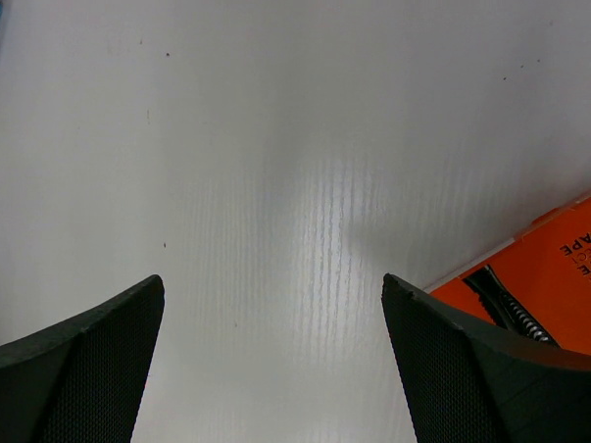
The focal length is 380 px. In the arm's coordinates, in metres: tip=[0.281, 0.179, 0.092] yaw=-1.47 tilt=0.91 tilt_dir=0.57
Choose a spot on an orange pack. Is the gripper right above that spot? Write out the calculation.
Orange pack: at (530, 289)
Spot straight below the gripper: (344, 256)
Error right in the picture ≈ 0.089 m
Error up in the picture ≈ -0.005 m
Picture right, in the arm's axes = (cos(yaw), sin(yaw)) = (cos(-1.47), sin(-1.47)) = (0.101, -0.995)
Picture up, in the arm's axes = (-sin(yaw), cos(yaw)) = (0.995, 0.101)
Move = error right × picture right + error up × picture up = 0.089 × (0.101, -0.995) + (-0.005) × (0.995, 0.101) = (0.004, -0.089) m
New position = tip + move = (0.281, 0.179) + (0.004, -0.089) = (0.285, 0.090) m
Distance to move = √(0.004² + (-0.089)²) = 0.089 m
Lined up (within 0.02 m)? 0.089 ≥ 0.02, so no
